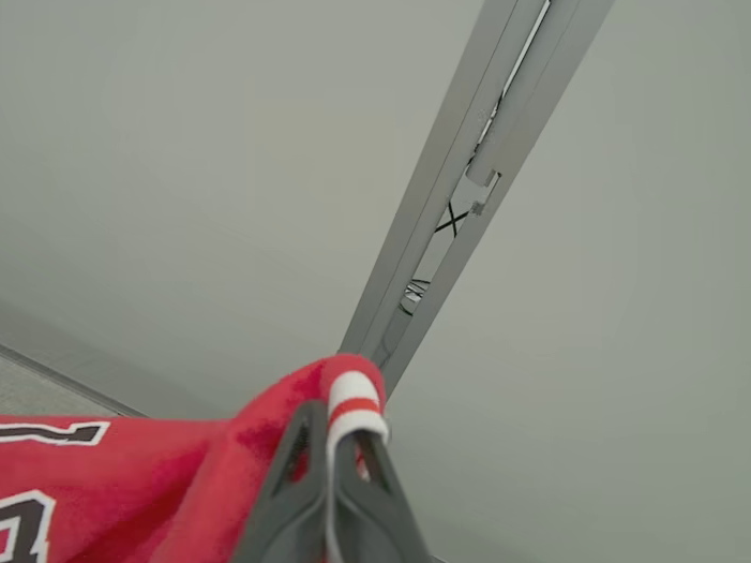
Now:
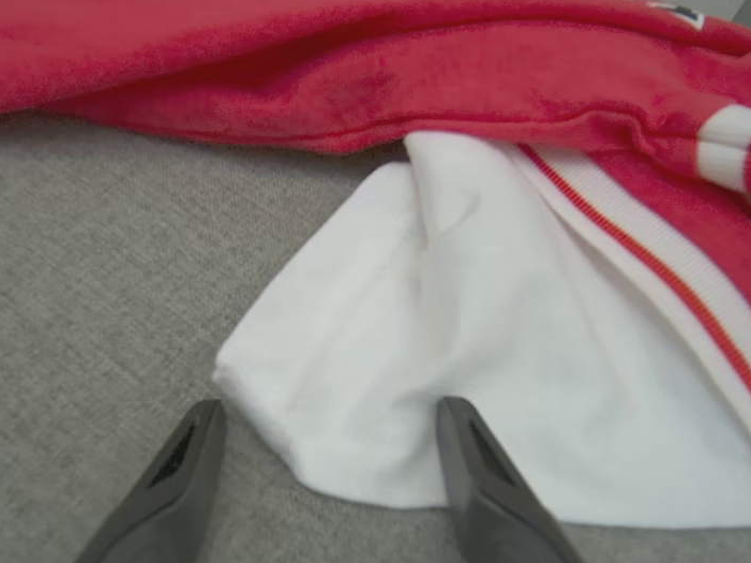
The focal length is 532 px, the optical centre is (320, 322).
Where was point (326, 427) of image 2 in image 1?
out of view
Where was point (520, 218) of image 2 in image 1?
out of view
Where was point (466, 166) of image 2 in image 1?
out of view
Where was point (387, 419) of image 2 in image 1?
out of view
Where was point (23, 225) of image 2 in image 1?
out of view
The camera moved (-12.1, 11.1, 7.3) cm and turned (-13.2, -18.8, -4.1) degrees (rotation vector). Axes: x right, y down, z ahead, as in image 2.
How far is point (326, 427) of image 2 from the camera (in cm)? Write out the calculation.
Same point in image 1: out of view, so can't triangulate
Depth by eye ≈ 9.8 cm
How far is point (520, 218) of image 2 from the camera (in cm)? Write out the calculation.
Same point in image 1: out of view, so can't triangulate
Depth by eye ≈ 11.1 cm
